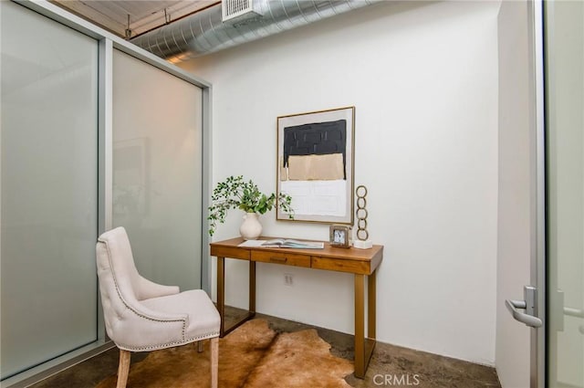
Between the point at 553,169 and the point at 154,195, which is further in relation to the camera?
the point at 154,195

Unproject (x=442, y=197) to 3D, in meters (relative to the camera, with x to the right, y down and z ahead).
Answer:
(1.10, 0.03, 2.09)

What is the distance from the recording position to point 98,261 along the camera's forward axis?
1607 millimetres

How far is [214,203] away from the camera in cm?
306

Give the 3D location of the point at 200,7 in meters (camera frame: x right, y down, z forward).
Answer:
(-0.90, -1.82, 2.78)

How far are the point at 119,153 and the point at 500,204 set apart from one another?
9.12ft

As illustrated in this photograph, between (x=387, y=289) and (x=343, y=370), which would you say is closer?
(x=343, y=370)

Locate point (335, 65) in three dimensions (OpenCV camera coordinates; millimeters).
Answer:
(379, -1124, 2482)

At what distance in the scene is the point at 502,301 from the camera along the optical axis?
179 centimetres

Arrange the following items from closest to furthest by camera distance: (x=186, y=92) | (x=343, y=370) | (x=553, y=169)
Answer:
(x=553, y=169) < (x=343, y=370) < (x=186, y=92)

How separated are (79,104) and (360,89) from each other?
6.96 ft

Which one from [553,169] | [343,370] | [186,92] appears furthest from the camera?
[186,92]

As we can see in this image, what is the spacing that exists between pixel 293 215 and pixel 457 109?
5.09 ft

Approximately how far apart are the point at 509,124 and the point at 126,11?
3.39 metres

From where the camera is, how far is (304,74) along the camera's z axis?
2.61 meters

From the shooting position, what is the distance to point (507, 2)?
1.67 m

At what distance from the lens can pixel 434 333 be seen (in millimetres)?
2107

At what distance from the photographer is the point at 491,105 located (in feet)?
6.44

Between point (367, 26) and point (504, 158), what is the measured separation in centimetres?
148

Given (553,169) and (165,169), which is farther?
(165,169)

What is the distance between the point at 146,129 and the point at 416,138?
2.24 m

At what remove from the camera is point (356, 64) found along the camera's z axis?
2402 mm

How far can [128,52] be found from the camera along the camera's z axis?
2289mm
